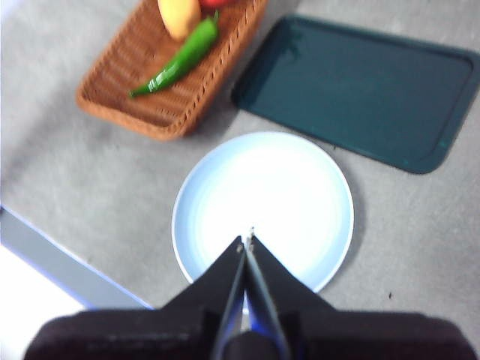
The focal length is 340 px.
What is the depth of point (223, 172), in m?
0.42
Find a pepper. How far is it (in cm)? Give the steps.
Pixel: (197, 45)
Edge pixels: (147, 93), (216, 25)
Apparent span = √((216 − 147)² + (93 − 25)²) = 97 px
Real span ≈ 13.8 cm
Distance = focal length × real span / apparent span = 340 × 13.8 / 97 = 48.4 cm
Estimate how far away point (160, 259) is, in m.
0.40
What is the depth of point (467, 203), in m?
0.33
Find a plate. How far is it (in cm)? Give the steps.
Pixel: (272, 183)
Edge pixels: (175, 202), (353, 216)
Apparent span = √((353 − 175)² + (216 − 202)²) = 179 px
Real span ≈ 20.4 cm
Distance = focal length × real span / apparent span = 340 × 20.4 / 179 = 38.7 cm
